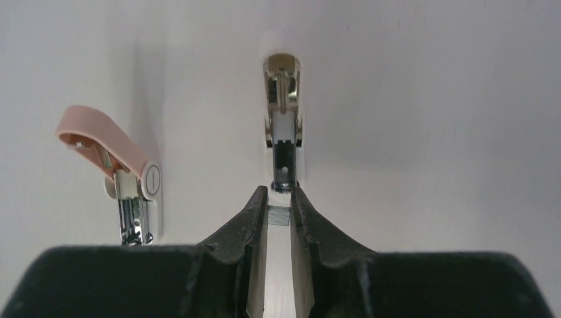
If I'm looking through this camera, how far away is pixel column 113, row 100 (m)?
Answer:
0.198
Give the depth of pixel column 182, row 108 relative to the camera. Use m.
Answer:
0.198
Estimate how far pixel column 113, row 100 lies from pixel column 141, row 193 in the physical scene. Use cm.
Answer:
7.0
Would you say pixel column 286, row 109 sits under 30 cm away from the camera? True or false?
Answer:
true
